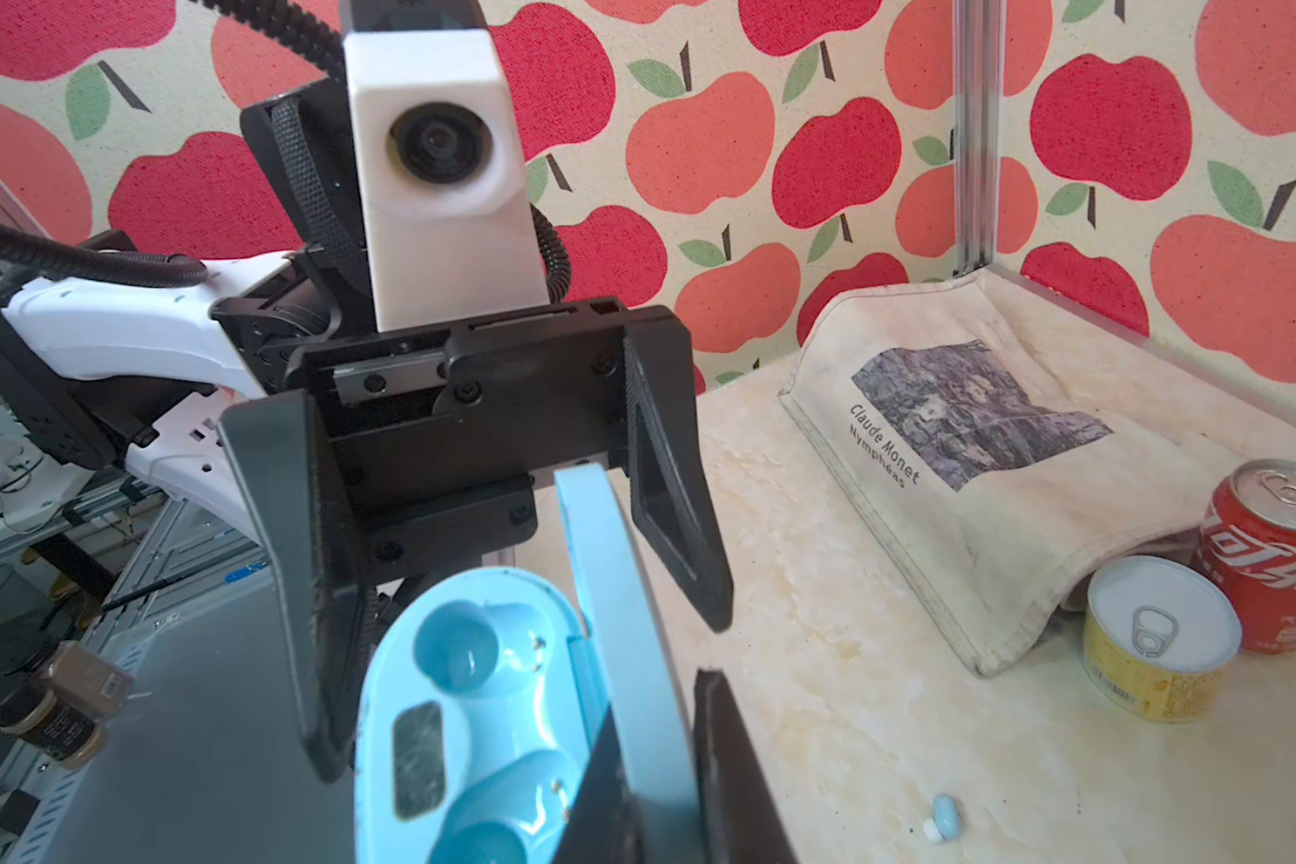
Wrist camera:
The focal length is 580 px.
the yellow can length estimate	3.7 inches
